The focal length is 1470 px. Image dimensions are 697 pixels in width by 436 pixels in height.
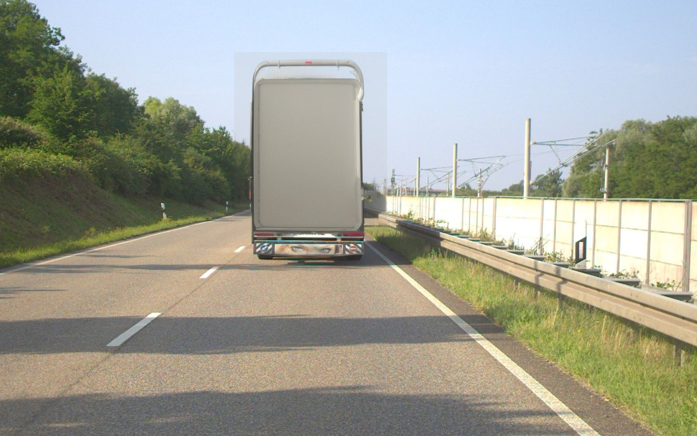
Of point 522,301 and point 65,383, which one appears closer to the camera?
point 65,383

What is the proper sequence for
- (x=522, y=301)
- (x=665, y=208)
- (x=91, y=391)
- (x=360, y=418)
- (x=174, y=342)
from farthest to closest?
(x=665, y=208) > (x=522, y=301) > (x=174, y=342) > (x=91, y=391) > (x=360, y=418)

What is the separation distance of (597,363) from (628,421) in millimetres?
2401

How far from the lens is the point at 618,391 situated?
35.7ft

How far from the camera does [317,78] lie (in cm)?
3022

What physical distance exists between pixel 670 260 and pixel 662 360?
37911 millimetres

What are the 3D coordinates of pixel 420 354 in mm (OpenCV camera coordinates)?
(694, 1300, 14157)

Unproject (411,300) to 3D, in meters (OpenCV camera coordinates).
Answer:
(0.92, 1.19, 21.44)

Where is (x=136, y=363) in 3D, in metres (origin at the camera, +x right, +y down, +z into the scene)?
(-1.90, 1.29, 13.18)

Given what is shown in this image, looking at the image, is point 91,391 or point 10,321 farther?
point 10,321

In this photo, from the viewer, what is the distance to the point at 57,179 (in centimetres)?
6338

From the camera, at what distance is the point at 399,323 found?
17.7 m

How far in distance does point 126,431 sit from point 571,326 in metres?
7.60

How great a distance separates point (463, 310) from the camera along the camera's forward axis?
19.6m

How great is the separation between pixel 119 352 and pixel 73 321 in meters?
3.41

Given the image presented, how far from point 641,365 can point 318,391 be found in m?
2.81

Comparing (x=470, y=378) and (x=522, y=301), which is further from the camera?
(x=522, y=301)

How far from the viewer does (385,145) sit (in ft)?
98.3

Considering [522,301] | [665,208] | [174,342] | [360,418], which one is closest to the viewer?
[360,418]

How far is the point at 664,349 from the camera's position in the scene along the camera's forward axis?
518 inches

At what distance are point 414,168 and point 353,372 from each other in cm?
1773

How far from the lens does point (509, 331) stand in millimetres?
16717

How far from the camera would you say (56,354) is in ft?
45.3
